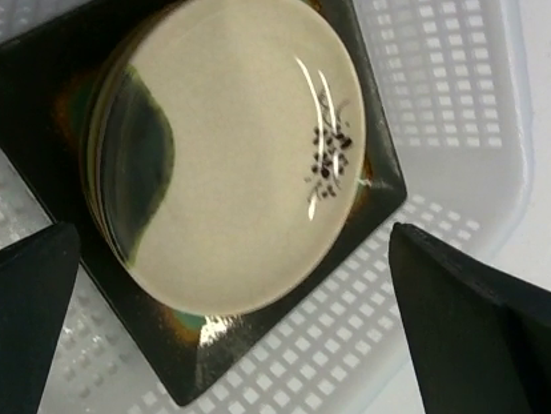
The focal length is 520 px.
Is the spot at x=543, y=92 at less than 40 inches from the camera? Answer: yes
What is the distance between the camera and the plastic bin seen at x=449, y=24, in inches? Answer in a sentence. Answer: The estimated depth of the plastic bin seen at x=449, y=24 from the camera is 11.9 inches.
Work out how far the spot at x=340, y=397 is from the dark square plate seen at x=23, y=91. Report lengths in inches. Answer in a sentence. Answer: The segment joining the spot at x=340, y=397 and the dark square plate seen at x=23, y=91 has a length of 8.3 inches.
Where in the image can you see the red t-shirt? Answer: I can't tell, because I don't see any red t-shirt.
